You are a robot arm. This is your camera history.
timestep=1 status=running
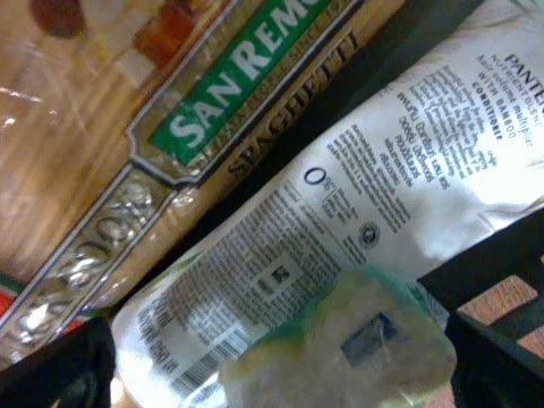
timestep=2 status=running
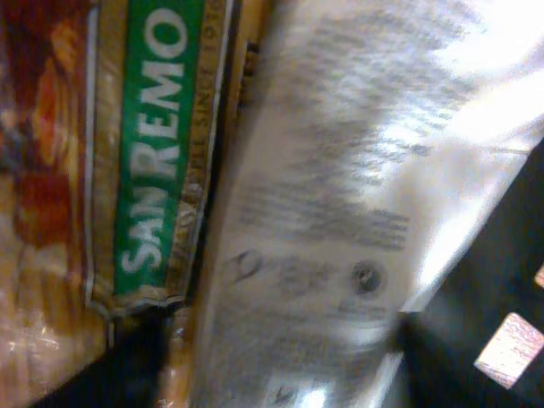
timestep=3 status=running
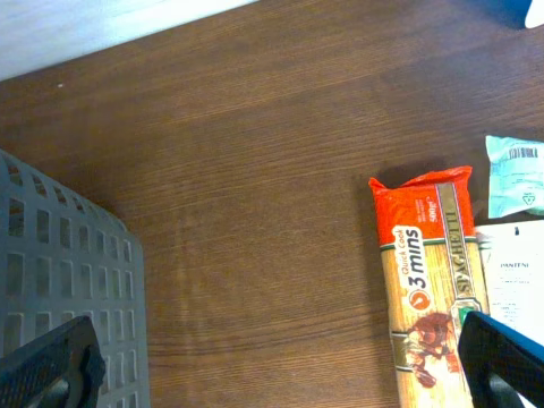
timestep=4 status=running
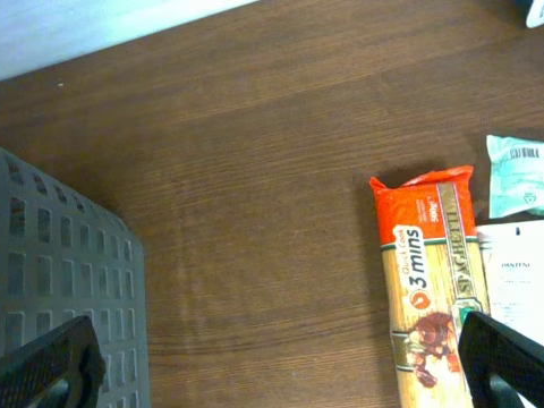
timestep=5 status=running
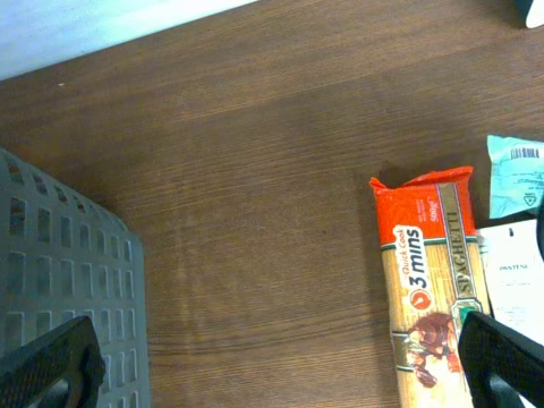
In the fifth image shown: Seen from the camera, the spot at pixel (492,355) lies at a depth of 80 millimeters.
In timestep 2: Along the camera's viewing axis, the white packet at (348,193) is 66 millimeters out.
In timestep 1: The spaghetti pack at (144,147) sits 96 millimeters from the camera.
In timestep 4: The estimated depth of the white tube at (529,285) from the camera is 288 millimeters.
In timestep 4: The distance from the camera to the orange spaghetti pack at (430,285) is 311 millimeters.
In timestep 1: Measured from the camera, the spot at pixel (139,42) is 85 millimeters away.
